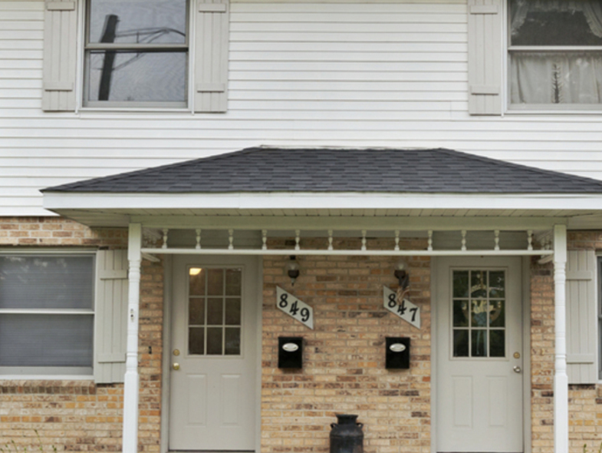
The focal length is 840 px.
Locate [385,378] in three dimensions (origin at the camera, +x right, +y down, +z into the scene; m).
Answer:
(0.79, 1.42, 7.76)

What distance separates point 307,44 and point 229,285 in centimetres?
244

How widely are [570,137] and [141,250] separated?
412 centimetres

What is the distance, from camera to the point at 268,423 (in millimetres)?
7768

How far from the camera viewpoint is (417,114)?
8031 mm

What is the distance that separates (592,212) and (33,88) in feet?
17.3

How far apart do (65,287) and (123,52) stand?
2.33 metres

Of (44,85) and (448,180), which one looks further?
(44,85)

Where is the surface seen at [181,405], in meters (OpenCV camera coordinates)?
(-1.13, 1.70, 8.05)

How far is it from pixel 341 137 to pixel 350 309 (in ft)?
5.39

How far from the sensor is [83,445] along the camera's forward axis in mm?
7760

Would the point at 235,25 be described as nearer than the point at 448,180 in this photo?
No

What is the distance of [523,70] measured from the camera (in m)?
8.07

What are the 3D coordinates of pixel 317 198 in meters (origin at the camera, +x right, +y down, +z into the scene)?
(0.14, -0.22, 6.61)

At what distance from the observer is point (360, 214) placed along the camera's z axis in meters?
7.33

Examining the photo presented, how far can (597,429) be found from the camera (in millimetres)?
7531

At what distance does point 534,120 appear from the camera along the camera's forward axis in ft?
25.9

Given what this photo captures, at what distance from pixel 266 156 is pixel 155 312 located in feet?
5.91

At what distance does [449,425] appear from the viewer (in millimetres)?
7854

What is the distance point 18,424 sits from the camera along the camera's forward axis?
782 centimetres
